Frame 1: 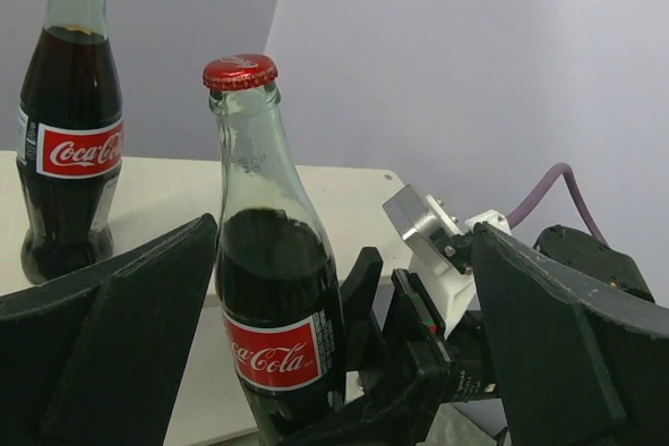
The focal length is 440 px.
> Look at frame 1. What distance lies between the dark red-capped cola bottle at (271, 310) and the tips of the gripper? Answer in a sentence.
Distance from the claw tips to the dark red-capped cola bottle at (271, 310) is estimated at 76mm.
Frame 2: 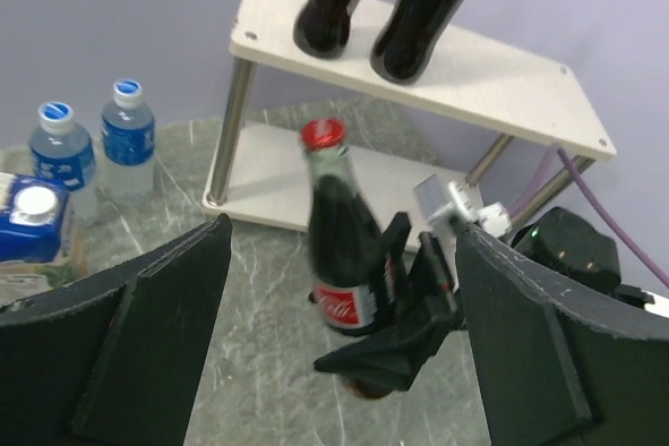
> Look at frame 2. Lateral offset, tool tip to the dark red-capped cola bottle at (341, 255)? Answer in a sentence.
The side-to-side move that centers the gripper on the dark red-capped cola bottle at (341, 255) is 8mm left.
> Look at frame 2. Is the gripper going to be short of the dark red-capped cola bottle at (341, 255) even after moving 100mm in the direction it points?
No.
